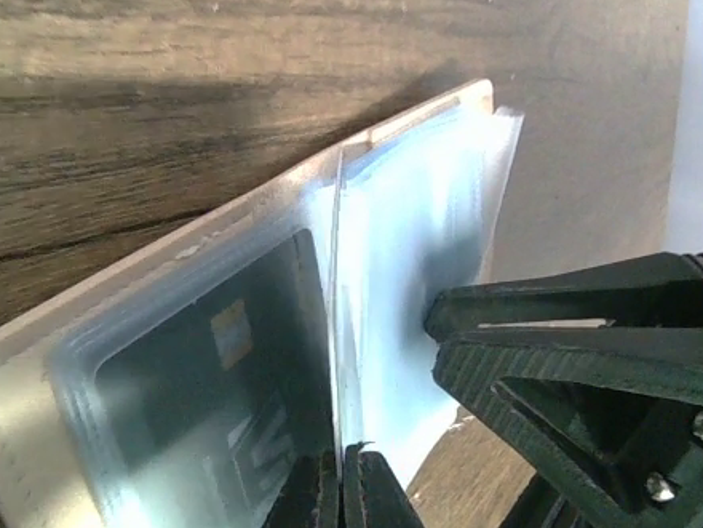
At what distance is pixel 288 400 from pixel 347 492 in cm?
5.1

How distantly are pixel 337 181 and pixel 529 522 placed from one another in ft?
0.854

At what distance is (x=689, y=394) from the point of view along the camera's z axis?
145 millimetres

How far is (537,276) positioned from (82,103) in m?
0.233

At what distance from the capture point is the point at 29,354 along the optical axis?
8.3 centimetres

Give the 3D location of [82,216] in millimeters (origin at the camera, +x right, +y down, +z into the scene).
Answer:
(-41, -7, 94)

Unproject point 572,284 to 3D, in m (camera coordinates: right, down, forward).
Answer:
(0.063, 0.006, 0.181)

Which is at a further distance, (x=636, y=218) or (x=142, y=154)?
(x=636, y=218)

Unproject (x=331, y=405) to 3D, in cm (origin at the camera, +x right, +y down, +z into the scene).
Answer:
(-0.5, 3.2, 14.2)

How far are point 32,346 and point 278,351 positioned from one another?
4.9cm

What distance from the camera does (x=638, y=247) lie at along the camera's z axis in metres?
0.486

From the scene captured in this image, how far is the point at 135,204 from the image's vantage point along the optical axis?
101 millimetres

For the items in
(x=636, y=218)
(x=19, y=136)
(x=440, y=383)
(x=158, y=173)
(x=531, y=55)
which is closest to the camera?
(x=19, y=136)

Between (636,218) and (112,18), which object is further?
(636,218)

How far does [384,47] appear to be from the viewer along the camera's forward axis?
0.514ft

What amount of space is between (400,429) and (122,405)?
10.0 centimetres

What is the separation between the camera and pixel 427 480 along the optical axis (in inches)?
8.41

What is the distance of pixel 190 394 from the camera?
105 mm

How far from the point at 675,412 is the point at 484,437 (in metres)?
0.109

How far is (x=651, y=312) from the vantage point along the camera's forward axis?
18.3 centimetres

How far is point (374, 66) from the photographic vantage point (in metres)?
0.154

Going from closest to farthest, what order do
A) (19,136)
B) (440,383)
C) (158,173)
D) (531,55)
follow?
(19,136) → (158,173) → (440,383) → (531,55)

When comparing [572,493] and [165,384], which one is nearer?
[165,384]
